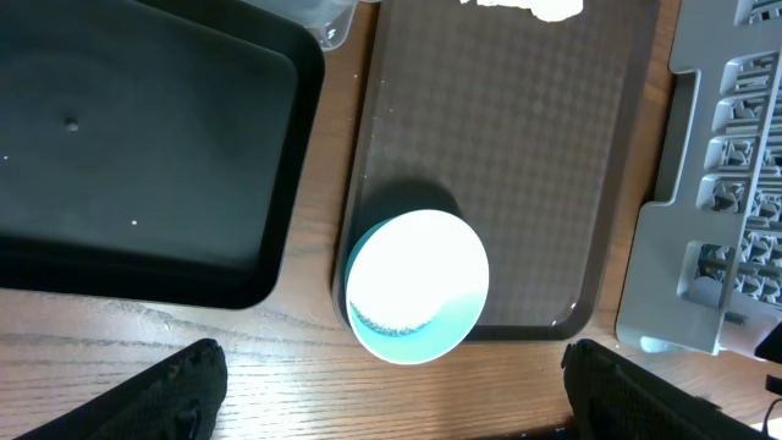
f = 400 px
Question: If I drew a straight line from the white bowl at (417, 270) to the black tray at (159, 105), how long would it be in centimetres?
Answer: about 22.2 centimetres

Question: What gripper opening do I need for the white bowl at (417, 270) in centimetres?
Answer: about 11.5 centimetres

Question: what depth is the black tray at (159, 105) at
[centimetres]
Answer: about 25.5 centimetres

